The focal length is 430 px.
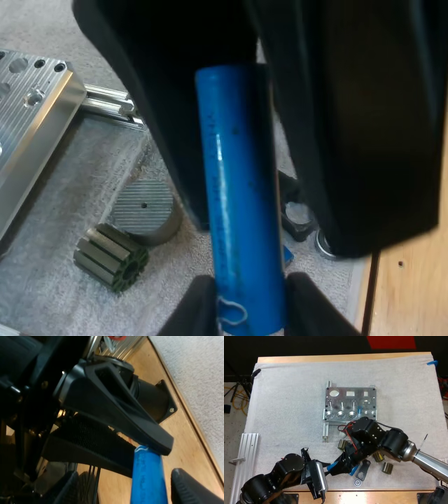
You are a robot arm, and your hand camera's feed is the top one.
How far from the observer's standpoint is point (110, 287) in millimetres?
308

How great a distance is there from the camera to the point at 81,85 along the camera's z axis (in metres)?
0.393

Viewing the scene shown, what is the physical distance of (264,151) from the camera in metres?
0.077

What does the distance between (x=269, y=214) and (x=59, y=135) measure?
0.344 meters

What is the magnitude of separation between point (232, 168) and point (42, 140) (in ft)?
1.076

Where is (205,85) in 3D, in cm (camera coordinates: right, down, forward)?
(-0.5, -1.7, 7.7)

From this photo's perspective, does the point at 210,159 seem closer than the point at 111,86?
Yes

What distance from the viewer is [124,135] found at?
15.84 inches

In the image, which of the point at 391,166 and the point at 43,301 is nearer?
the point at 391,166

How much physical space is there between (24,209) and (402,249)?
0.315 meters

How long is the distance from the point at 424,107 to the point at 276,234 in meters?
0.033

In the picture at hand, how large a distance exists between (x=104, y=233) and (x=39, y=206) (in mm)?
92

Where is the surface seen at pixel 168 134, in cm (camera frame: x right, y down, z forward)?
(-1.5, -1.0, 10.0)

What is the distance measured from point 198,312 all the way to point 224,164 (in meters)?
0.026

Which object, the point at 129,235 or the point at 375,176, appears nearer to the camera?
the point at 375,176

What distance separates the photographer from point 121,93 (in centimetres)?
40.2

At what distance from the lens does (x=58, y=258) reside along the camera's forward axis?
351 millimetres

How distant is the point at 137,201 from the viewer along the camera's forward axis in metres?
0.337

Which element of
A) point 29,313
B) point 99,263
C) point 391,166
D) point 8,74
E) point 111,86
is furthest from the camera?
point 111,86

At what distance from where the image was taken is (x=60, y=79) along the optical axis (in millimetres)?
369

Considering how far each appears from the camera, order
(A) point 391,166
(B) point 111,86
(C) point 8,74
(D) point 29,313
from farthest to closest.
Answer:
(B) point 111,86, (C) point 8,74, (D) point 29,313, (A) point 391,166

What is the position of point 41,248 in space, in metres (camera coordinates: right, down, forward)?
(-0.159, 0.060, 0.357)

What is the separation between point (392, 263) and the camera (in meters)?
0.317
